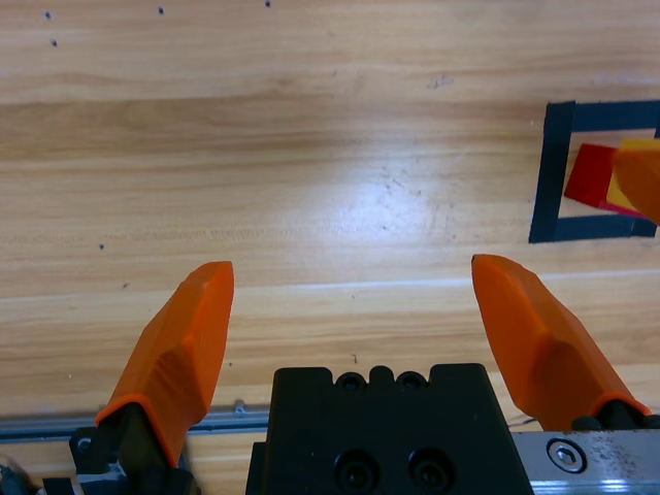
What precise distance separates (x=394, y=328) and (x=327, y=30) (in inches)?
8.90

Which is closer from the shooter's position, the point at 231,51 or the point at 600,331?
the point at 231,51

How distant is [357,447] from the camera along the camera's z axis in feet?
0.22

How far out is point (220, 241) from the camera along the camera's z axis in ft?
1.00

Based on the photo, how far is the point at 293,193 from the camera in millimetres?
294

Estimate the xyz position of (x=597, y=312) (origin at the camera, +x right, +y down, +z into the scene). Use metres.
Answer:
(0.225, 0.052, 0.337)

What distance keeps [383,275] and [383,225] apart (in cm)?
4.1

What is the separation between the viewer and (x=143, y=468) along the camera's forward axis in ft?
0.25

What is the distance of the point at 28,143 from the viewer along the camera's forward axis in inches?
10.83

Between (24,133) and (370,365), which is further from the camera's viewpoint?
(370,365)

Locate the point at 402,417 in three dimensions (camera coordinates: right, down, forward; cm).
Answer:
(1.3, 2.9, 7.1)

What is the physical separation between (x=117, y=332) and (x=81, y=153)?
0.14 metres

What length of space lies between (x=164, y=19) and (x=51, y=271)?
0.20 m

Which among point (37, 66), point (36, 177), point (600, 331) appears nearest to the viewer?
point (37, 66)

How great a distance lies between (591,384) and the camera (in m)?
0.09

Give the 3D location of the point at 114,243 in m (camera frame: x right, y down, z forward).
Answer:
(-0.160, -0.005, 0.301)

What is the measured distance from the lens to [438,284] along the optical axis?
12.71 inches

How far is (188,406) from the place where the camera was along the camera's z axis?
99 millimetres

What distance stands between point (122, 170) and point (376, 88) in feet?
0.61

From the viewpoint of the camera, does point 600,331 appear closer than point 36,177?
No

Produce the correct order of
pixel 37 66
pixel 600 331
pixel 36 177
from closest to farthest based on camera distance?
pixel 37 66
pixel 36 177
pixel 600 331

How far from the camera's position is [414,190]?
29.7 cm

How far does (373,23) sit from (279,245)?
16.4cm
